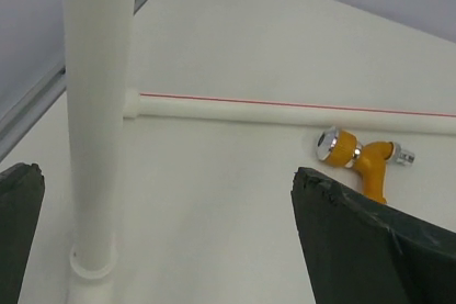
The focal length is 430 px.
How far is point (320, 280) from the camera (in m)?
0.122
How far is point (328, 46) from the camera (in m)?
0.594
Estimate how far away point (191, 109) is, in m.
0.471
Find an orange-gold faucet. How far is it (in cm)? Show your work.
Position in the image: (340, 149)
Edge pixels: (325, 131), (385, 171)
Size in pixels = sqrt((385 - 325)^2 + (171 - 131)^2) = 72 px
True size: about 7.1 cm
Distance from the camera = focal length * true size / size in pixels = 430 * 7.1 / 72 = 42.4 cm
